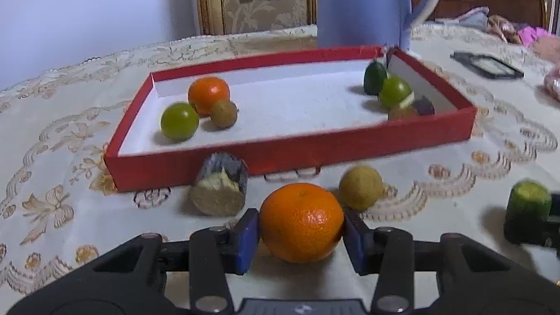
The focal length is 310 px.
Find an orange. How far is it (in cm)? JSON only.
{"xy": [301, 222], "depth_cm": 13.5}
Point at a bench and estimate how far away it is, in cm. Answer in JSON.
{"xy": [42, 193], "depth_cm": 20.3}
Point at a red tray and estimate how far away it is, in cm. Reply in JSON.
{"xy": [291, 150], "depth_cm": 22.3}
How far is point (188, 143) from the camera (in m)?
0.270
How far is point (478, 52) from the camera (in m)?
0.535
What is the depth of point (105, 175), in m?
0.230
